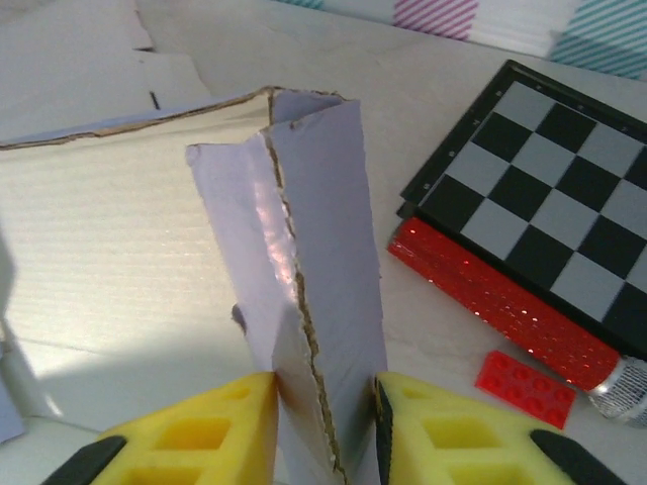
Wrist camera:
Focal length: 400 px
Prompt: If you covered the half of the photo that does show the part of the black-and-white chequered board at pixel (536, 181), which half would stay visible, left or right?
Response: left

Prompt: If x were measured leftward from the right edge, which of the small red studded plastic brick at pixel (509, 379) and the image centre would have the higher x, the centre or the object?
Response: the centre

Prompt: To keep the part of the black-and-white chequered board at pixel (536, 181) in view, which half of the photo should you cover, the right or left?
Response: left

